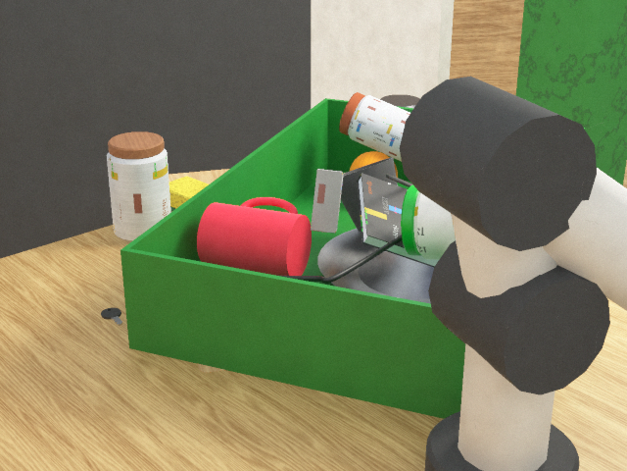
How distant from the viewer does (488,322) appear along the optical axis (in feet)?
2.421

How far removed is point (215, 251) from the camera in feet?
3.643

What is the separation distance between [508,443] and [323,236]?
0.573 meters

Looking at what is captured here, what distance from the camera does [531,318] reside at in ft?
2.361

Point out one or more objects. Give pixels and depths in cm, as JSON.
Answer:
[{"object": "key", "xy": [112, 315], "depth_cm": 112.3}, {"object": "box", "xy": [326, 200], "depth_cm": 112.4}]

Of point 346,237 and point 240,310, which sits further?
point 346,237

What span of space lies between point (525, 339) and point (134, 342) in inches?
19.17

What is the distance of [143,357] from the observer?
1.044 m

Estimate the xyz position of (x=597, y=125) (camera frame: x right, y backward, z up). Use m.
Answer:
(0.798, -2.709, 0.310)

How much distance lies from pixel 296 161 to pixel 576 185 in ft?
2.529

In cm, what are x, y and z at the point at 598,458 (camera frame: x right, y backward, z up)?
(26.2, -88.5, -20.5)

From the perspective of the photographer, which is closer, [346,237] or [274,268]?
[274,268]

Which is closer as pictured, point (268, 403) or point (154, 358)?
point (268, 403)

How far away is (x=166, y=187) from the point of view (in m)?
1.301

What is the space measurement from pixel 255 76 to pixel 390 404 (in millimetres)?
1002

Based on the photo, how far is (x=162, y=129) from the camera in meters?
1.721

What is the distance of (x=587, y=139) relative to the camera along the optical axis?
0.675 meters

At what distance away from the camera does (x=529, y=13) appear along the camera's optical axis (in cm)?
271.2
